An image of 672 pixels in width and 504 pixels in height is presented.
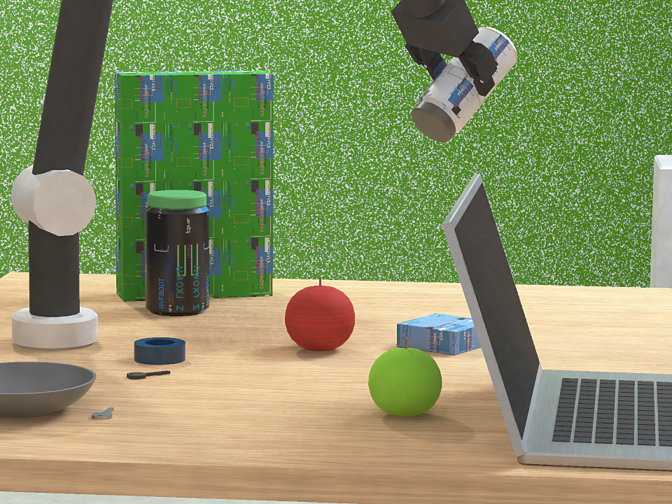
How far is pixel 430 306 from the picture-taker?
2.607 metres

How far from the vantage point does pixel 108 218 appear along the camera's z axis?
5.398 metres

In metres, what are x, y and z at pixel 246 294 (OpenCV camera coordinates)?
(-0.114, 0.054, 2.658)

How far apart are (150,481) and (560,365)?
0.590m

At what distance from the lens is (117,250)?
2656 millimetres

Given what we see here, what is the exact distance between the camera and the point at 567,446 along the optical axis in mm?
1872

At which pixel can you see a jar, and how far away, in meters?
(177, 253), 2.509 meters

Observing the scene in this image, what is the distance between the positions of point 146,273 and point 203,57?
2941 mm

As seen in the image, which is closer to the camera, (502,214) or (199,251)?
(199,251)

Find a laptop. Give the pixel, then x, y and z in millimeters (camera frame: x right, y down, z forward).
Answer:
(551, 399), at (210, 144, 2054)

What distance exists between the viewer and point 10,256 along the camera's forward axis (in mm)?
5316

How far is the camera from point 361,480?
6.002 ft

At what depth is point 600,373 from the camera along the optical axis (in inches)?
85.55

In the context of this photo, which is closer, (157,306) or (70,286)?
(70,286)

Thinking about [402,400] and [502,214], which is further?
[502,214]

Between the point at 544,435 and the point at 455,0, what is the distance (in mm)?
712

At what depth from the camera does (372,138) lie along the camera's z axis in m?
5.640

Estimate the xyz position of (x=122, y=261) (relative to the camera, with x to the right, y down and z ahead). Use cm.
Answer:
(-26.5, 1.2, 261.4)

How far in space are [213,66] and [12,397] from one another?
3.528 m
